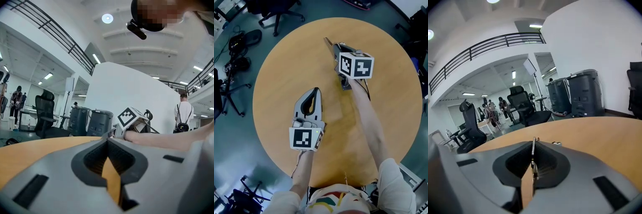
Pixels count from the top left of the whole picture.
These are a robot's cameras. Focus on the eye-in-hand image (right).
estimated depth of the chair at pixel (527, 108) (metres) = 0.92
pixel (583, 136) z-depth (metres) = 0.19
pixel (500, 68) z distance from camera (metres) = 2.73
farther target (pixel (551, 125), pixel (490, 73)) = pixel (490, 73)
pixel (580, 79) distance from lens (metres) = 1.00
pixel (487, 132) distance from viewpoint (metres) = 2.47
